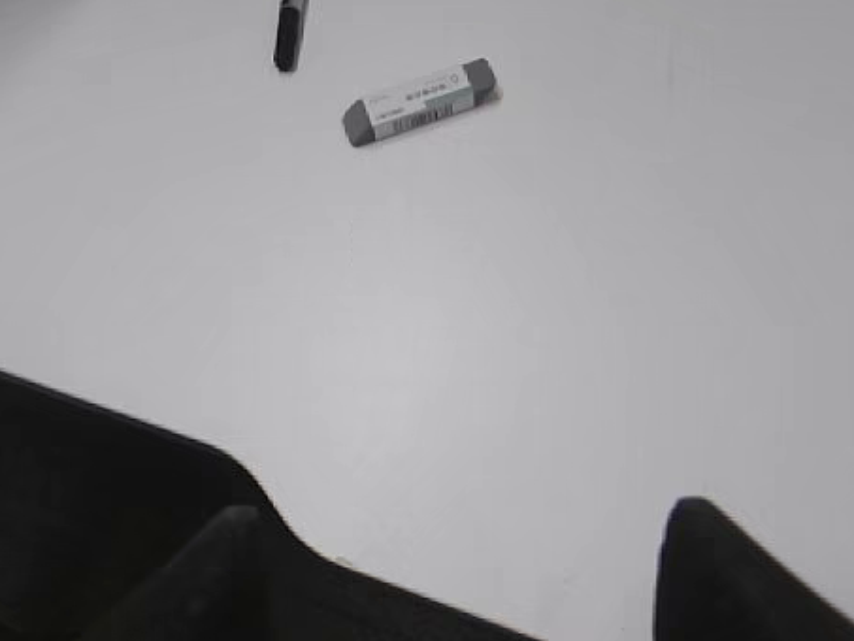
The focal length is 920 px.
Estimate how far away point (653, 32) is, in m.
0.395
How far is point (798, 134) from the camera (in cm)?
37.2
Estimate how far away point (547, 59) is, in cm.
39.3
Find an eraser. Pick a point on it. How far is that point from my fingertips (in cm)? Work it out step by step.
Where the fingertips would meet: pixel (468, 574), depth ≈ 12.1 cm
Eraser: pixel (419, 100), depth ≈ 37.6 cm
Ahead = object depth − fingertip depth = 37.6 − 12.1 = 25.5 cm
Right of the fingertips ≈ -2.2 cm
Down from the fingertips ≈ -13.9 cm
Straight-line distance = √(ahead² + right² + down²) = √(25.5² + (-2.2)² + (-13.9)²) = 29.1 cm
